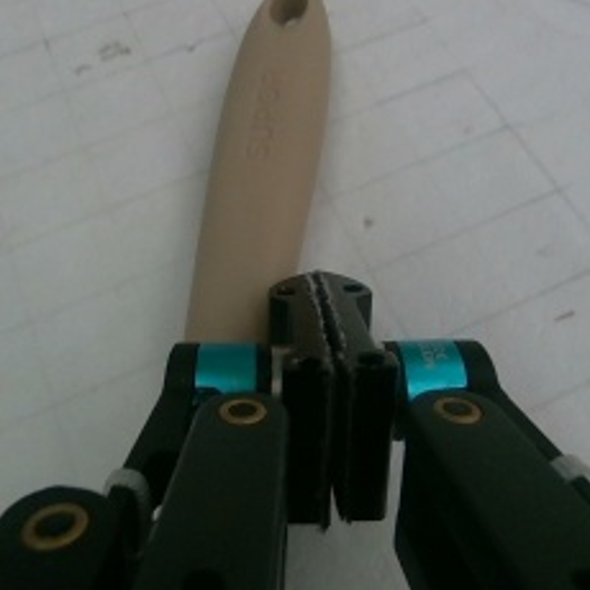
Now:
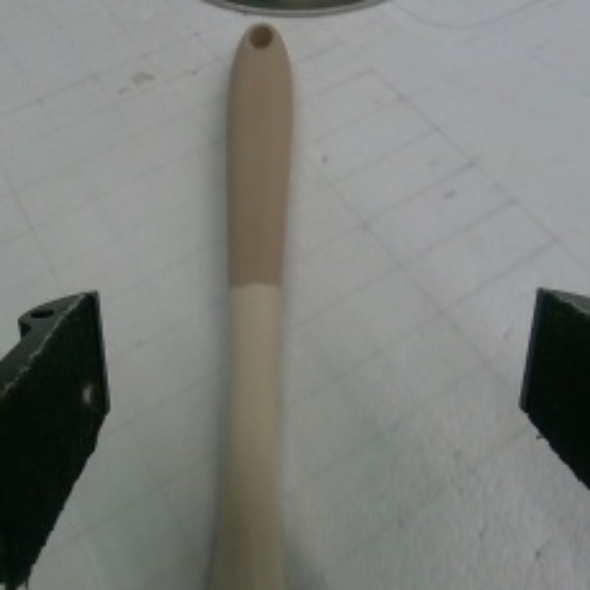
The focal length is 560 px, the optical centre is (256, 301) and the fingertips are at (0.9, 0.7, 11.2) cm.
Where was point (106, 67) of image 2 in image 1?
[65, 29]
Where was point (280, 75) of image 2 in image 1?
[313, 69]
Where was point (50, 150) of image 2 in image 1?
out of view
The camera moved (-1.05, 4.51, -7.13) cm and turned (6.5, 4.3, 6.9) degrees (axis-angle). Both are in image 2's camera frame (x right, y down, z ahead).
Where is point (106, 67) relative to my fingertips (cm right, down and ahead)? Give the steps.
Match in image 1: (65, 29)
Lens distortion: small
With the camera's turn undone = (65, 29) rotated by (-6.5, -4.3, -6.9) degrees = (-1, 123)
Shift in x = -1 − 106 = -107 px
Pixels from centre = -1 − 256 = -257 px
Depth = (focal length × move right − pixels from centre × move ahead) ÷ shift = (560 × (-1.05) − (-257) × (-7.13)) ÷ (-107) = (-588 − 1832.41) ÷ (-107) = -2420.41 ÷ (-107) = 22.6 cm
Right of the camera = (x − centre x) × depth ÷ focal length = (106 − 256) × 22.6 ÷ 560 = -6.1 cm
Down from the camera = (y − centre y) × depth ÷ focal length = (67 − 301) × 22.6 ÷ 560 = -9.4 cm
From the fingertips = (right, down, depth) − fingertips = (-6.1, -9.4, 22.6) − (0.9, 0.7, 11.2) = (-7.0, -10.1, 11.4) cm
Is that point where the fingertips would close? no
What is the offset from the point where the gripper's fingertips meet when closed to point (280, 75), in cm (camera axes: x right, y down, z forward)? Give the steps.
Match in image 1: (313, 69)
Lens distortion: small
With the camera's turn undone = (313, 69) rotated by (-6.5, -4.3, -6.9) degrees = (246, 138)
Shift in y = 138 − 75 = 63 px
Pixels from centre = 138 − 301 = -163 px
Depth = (focal length × move down − pixels from centre × move ahead) ÷ shift = (560 × 4.51 − (-163) × (-7.13)) ÷ 63 = (2525.6 − 1162.19) ÷ 63 = 1363.41 ÷ 63 = 21.6 cm
Right of the camera = (x − centre x) × depth ÷ focal length = (280 − 256) × 21.6 ÷ 560 = 0.9 cm
Down from the camera = (y − centre y) × depth ÷ focal length = (75 − 301) × 21.6 ÷ 560 = -8.7 cm
From the fingertips = (right, down, depth) − fingertips = (0.9, -8.7, 21.6) − (0.9, 0.7, 11.2) = (0.0, -9.4, 10.4) cm
Is that point where the fingertips would close? no
